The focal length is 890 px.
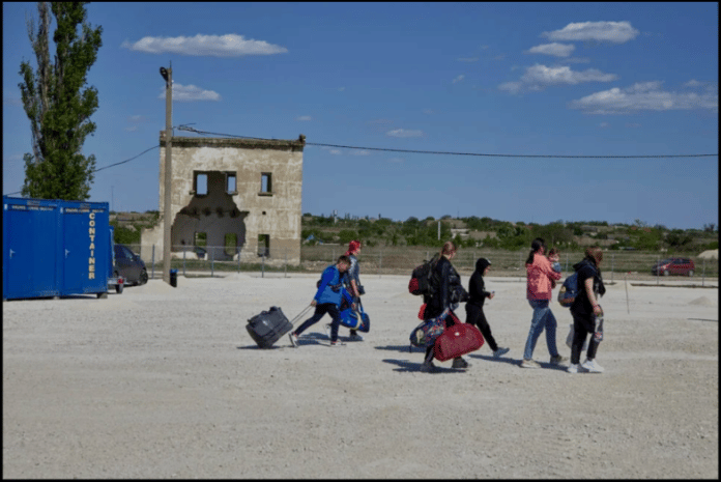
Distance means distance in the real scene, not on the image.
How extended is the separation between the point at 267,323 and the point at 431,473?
7.05 meters

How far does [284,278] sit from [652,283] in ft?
60.4

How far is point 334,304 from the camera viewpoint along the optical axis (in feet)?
46.0

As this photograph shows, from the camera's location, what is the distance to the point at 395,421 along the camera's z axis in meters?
8.70

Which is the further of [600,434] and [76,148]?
[76,148]

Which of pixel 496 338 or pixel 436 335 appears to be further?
pixel 496 338

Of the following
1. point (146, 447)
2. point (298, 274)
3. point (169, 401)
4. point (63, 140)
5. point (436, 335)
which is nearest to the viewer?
point (146, 447)

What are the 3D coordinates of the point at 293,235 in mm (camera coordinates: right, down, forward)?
(-3896, -302, 51875)

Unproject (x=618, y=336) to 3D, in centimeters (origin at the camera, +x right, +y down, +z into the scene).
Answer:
(488, 180, 1680)

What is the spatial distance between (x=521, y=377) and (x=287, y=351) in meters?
3.79

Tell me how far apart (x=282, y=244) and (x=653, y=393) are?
138ft

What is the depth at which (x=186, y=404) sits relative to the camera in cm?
929

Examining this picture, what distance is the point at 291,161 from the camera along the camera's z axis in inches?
2032

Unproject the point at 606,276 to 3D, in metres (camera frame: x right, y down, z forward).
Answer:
(13.66, 1.95, 49.38)

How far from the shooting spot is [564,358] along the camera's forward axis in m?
13.0

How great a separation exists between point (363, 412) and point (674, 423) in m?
3.12

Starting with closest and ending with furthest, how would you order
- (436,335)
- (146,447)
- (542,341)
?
(146,447) < (436,335) < (542,341)

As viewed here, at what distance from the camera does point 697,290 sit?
3903 centimetres

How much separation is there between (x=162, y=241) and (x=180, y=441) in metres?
42.5

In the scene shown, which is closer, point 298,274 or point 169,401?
point 169,401

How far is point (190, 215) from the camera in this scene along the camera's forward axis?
5356cm

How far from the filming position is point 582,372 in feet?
39.3

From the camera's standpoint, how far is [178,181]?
50938 millimetres
